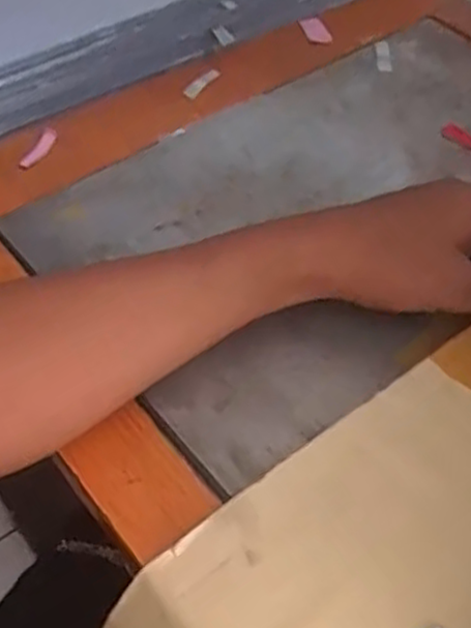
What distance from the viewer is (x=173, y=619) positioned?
32.8 centimetres

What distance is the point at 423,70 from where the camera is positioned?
23.84 inches

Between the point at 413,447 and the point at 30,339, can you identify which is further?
the point at 413,447

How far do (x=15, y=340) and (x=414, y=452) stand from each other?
0.651ft

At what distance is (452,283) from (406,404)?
67 mm

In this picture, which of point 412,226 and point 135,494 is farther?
point 412,226

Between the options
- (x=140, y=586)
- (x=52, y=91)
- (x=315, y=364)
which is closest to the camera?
(x=140, y=586)

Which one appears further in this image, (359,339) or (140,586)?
(359,339)

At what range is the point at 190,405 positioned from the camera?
1.286 feet

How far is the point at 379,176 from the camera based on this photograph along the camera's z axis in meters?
0.523

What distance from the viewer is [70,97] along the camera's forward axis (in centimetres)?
54.2

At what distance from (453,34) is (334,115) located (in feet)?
0.489

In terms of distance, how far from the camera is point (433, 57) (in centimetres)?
61.8

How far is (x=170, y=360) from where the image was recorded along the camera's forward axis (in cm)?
38.3

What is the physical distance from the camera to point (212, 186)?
502mm

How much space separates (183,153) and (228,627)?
314 mm

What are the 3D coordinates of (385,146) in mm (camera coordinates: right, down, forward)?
(99, -112, 538)

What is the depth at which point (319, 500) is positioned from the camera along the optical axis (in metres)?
0.359

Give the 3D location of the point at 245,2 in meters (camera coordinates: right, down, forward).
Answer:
(0.006, -0.233, 0.595)

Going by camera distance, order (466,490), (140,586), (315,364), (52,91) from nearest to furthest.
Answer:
(140,586) < (466,490) < (315,364) < (52,91)

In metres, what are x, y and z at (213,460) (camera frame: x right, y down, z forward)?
(-0.011, 0.073, 0.379)

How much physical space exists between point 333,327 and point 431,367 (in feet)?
0.181

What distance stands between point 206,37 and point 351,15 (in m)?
0.133
